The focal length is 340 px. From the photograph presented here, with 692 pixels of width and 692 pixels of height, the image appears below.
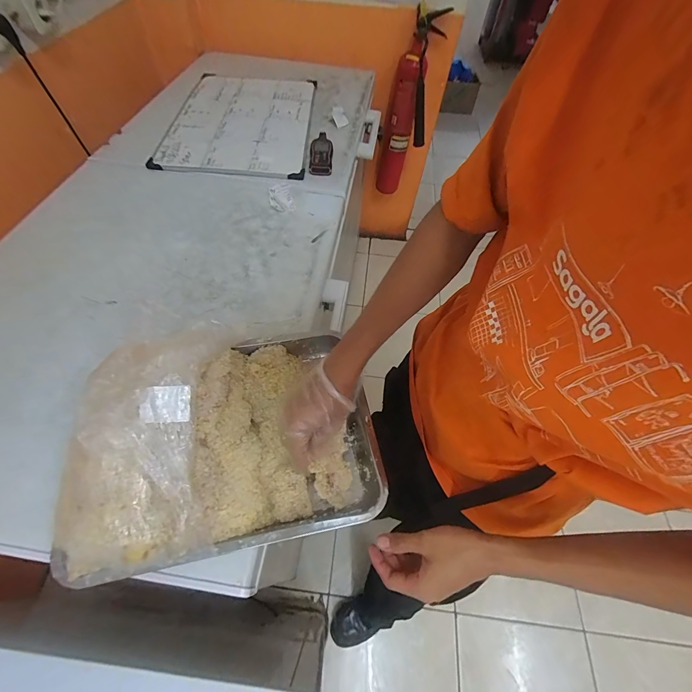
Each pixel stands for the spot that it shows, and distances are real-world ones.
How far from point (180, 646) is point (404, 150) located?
1.757 meters

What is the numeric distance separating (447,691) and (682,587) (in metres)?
1.037

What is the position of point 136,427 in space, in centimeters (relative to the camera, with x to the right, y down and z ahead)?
(-21.6, 8.4, 34.8)

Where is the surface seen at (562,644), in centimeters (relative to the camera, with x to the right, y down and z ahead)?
(65.8, 91.0, 103.5)

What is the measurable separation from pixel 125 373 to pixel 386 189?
5.329 ft

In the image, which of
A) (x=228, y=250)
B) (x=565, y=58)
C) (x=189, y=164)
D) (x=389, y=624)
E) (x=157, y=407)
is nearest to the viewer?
(x=565, y=58)

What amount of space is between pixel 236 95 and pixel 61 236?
78.7cm

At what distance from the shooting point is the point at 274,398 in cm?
50.2

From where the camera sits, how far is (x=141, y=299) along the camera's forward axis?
61.1 cm

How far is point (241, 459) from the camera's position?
43.1 cm

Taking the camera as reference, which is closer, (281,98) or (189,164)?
(189,164)

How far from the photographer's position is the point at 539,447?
1.171ft

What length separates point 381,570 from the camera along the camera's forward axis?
40.4 centimetres

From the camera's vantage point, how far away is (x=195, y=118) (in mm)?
964

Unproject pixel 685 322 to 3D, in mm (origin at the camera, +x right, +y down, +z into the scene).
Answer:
(182, -12, 182)

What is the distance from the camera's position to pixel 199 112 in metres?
0.985

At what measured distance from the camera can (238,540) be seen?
0.388 m

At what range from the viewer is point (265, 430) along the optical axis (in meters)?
0.480

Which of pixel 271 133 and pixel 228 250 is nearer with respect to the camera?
pixel 228 250

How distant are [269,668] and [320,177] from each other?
1.218 m

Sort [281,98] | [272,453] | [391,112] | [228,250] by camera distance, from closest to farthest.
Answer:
[272,453]
[228,250]
[281,98]
[391,112]

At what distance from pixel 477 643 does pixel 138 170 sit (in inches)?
64.08

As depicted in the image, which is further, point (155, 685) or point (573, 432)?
point (155, 685)
